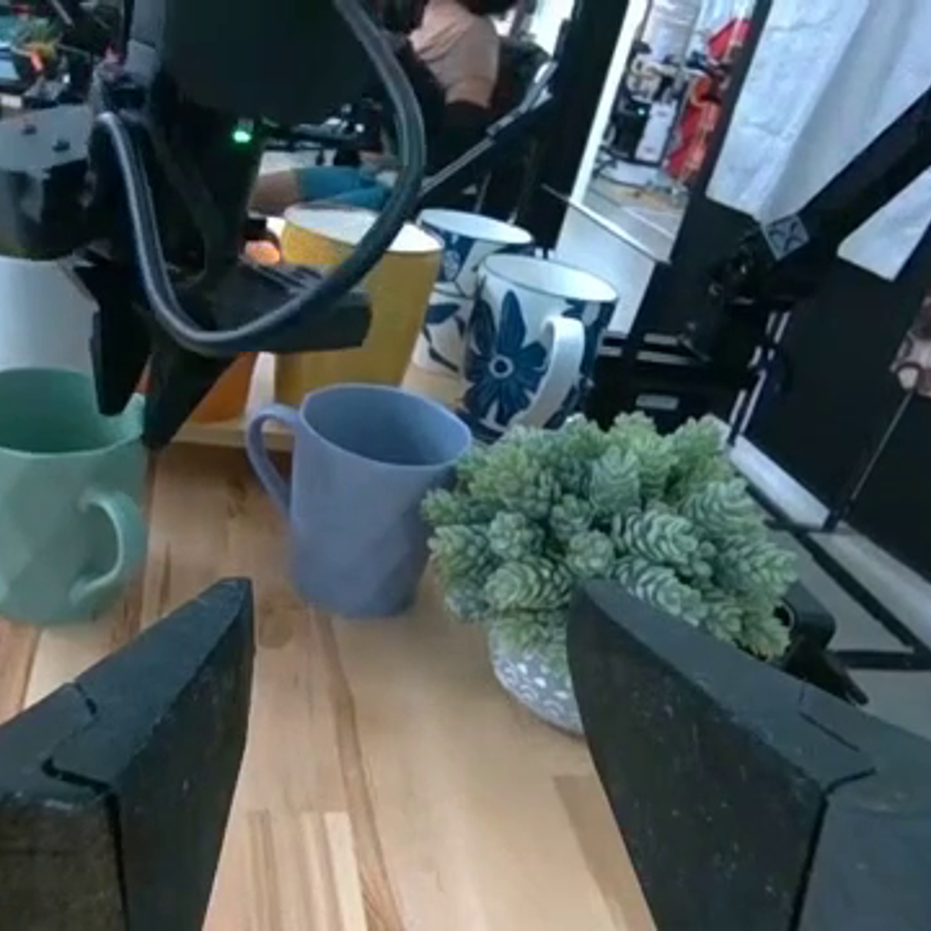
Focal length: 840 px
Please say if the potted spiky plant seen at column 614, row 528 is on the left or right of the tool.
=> right
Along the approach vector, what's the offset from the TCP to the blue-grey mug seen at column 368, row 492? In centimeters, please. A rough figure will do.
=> 27cm
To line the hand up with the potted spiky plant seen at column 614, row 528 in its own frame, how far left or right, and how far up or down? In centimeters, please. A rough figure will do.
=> right by 10cm, then down by 8cm
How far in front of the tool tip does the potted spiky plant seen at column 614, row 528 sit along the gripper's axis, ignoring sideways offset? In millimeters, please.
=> 212mm
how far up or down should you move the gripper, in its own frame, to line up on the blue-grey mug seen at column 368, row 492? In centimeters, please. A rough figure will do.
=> down by 9cm
